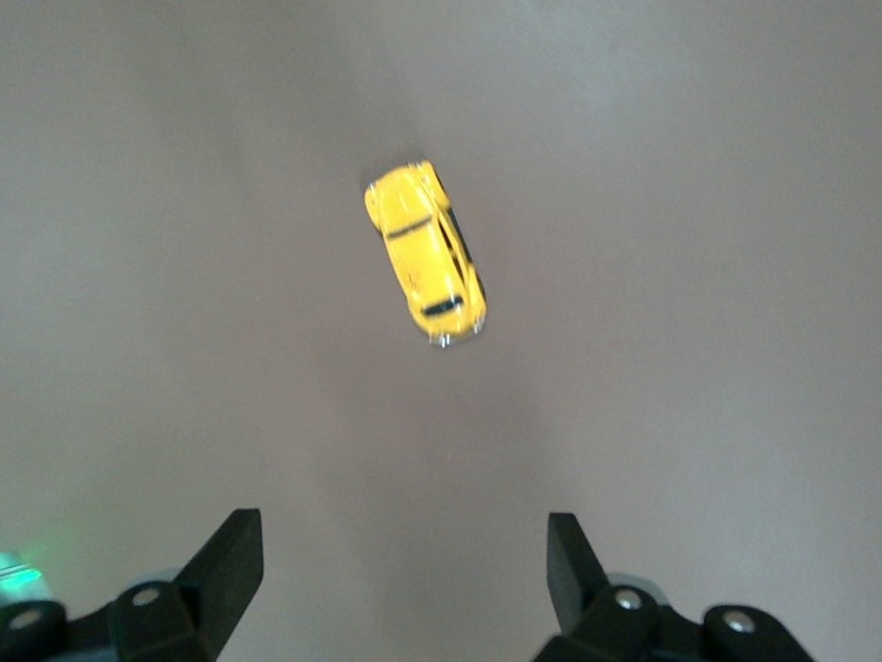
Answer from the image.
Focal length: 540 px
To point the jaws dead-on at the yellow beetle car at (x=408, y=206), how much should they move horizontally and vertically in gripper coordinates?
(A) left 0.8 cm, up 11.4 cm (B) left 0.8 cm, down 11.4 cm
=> A
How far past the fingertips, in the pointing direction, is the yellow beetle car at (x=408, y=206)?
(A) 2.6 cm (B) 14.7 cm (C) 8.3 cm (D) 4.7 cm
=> B
